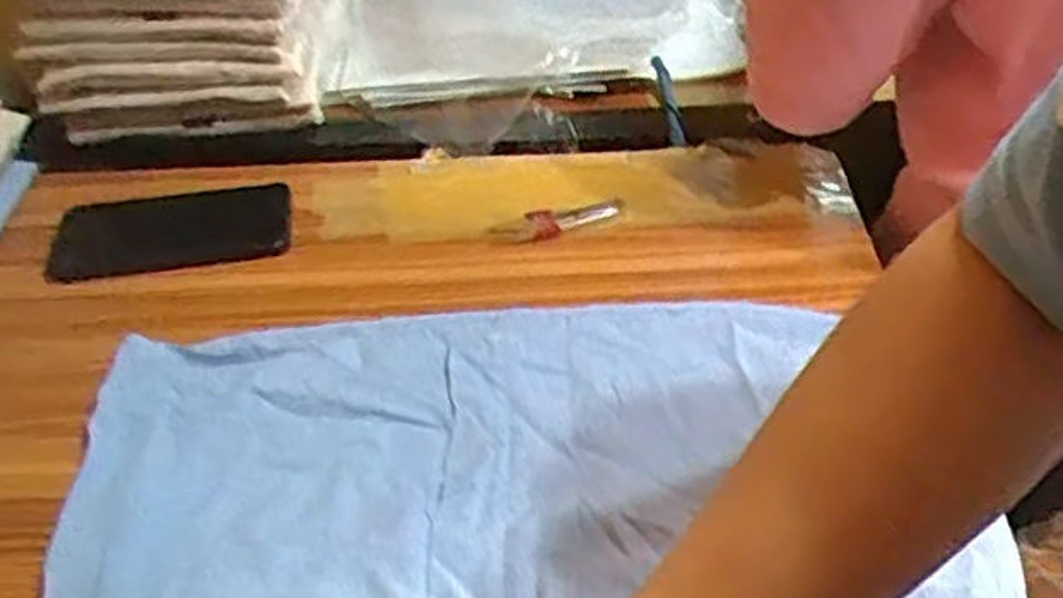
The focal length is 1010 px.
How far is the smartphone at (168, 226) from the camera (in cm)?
75.2
